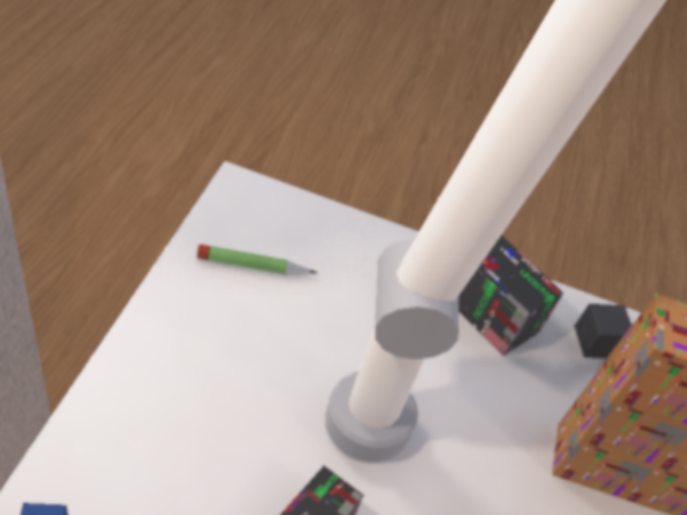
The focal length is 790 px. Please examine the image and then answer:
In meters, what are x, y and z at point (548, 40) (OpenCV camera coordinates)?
(0.111, -0.117, 0.433)

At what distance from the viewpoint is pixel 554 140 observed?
466 mm

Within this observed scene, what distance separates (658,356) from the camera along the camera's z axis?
1.956 feet

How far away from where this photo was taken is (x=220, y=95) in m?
2.434

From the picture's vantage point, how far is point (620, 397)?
64.0 centimetres

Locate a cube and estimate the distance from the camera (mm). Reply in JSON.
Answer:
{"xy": [601, 329], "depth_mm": 826}

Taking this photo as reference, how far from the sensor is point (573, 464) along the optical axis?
72.2 centimetres

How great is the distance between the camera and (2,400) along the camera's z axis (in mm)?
1342

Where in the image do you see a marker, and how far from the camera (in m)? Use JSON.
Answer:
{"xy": [249, 260], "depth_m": 0.844}

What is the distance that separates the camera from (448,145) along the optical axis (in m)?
2.484

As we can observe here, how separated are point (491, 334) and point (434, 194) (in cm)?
150.5

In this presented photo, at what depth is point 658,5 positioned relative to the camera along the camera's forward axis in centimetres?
40.8

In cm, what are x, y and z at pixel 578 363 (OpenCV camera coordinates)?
(25.8, 11.6, 84.7)
